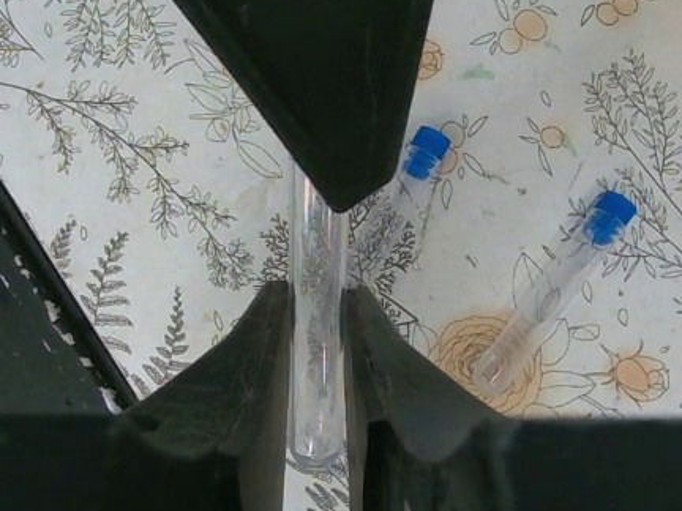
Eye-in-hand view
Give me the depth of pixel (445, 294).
The distance from the camera to pixel (445, 294) is 0.249 metres.

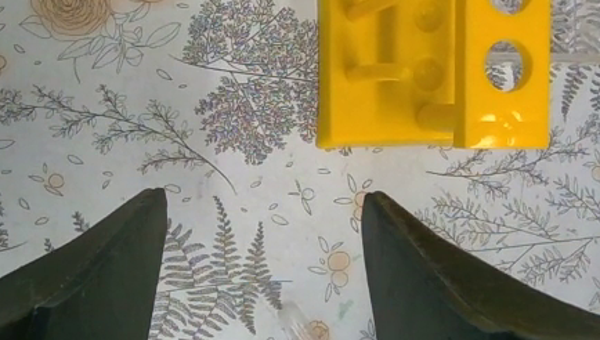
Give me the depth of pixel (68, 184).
The distance from the camera to pixel (68, 184) is 0.299 metres.

